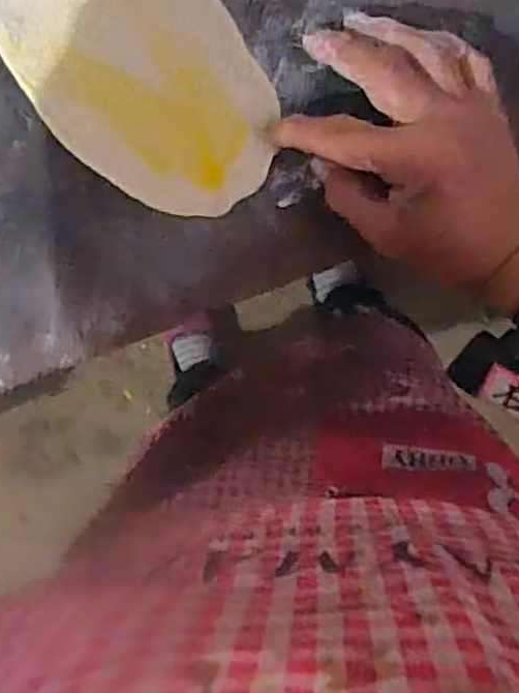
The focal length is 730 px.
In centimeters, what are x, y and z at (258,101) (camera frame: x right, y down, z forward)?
(-0.1, -12.4, 35.8)

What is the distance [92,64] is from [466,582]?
0.297 meters

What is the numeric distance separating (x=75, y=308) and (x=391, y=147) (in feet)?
0.605

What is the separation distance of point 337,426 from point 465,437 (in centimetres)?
9.3

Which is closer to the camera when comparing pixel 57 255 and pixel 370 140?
pixel 370 140

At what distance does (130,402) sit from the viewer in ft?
4.025

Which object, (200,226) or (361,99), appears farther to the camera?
(200,226)

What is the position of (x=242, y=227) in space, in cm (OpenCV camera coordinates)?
(-0.9, -6.4, 38.0)

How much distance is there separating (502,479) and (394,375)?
6.00 inches

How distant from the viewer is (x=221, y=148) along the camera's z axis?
0.367 meters

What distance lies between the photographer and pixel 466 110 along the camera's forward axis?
33.8 cm

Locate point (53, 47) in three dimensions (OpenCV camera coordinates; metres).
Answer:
(-0.104, -0.152, 0.356)

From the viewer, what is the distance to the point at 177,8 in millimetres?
346

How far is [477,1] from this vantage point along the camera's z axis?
1.165ft

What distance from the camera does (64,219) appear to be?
0.380m

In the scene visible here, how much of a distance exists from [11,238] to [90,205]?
0.155 feet

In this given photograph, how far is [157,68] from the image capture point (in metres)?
0.355

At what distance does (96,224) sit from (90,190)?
18 millimetres

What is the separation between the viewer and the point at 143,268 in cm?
38.7

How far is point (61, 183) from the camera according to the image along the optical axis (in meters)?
0.375
